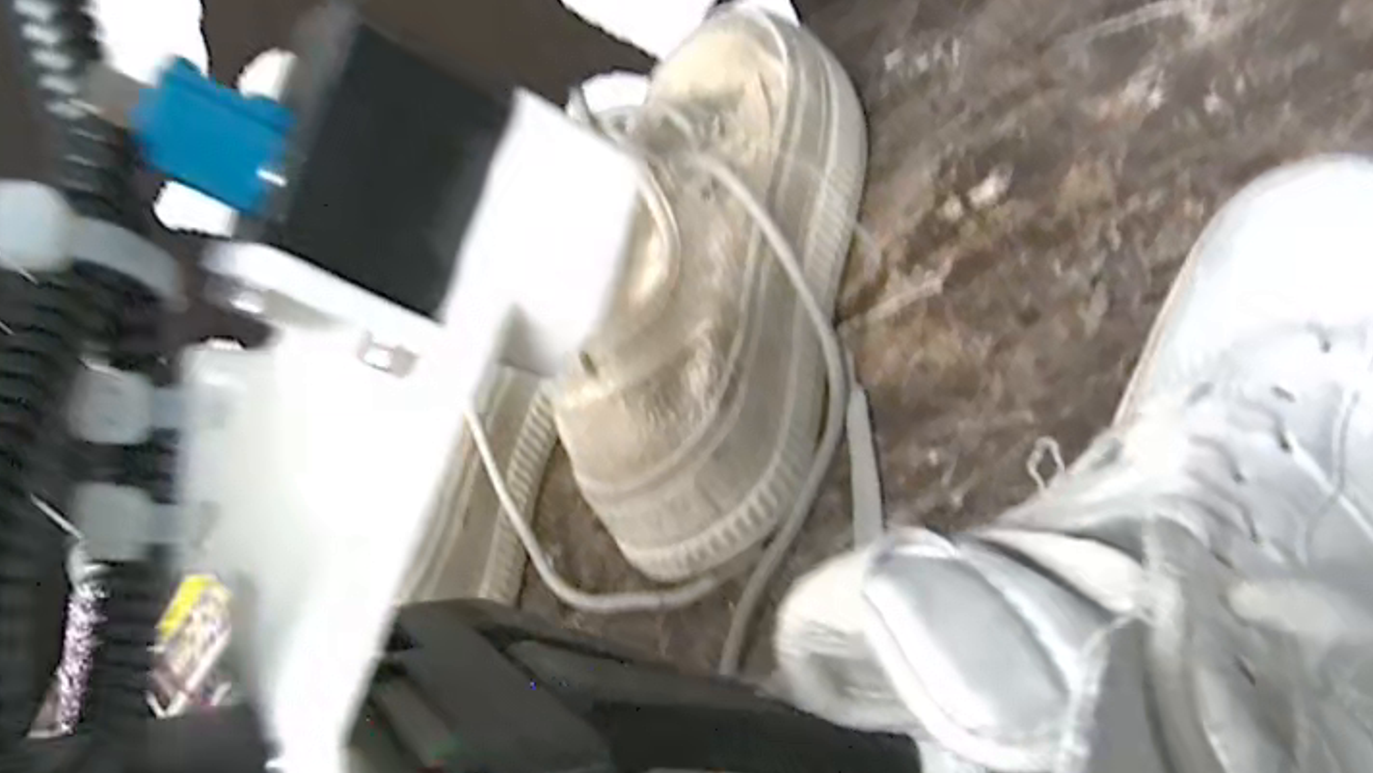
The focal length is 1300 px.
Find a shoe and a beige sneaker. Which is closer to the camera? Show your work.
Shoe: at (1265, 631), depth: about 19.6 cm
Beige sneaker: at (687, 405), depth: about 40.6 cm
Depths: 19.6 < 40.6
Closer: shoe
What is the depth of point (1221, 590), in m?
0.200
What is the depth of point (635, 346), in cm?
40.2
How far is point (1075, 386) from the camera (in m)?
0.371
